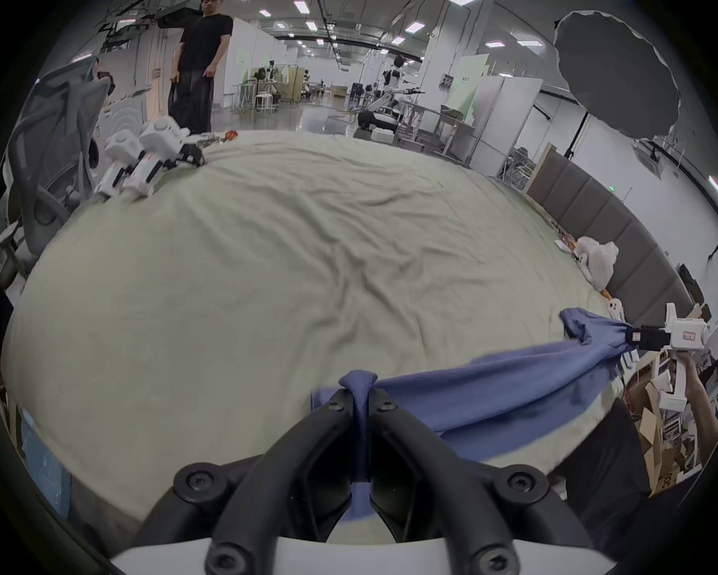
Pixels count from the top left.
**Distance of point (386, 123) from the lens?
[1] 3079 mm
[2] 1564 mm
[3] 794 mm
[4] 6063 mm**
1

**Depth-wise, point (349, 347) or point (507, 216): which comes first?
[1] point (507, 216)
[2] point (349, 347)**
2

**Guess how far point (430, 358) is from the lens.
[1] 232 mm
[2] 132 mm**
1

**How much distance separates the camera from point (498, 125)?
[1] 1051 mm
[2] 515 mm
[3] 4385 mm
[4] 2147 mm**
4

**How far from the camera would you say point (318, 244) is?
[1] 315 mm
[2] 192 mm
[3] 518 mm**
1

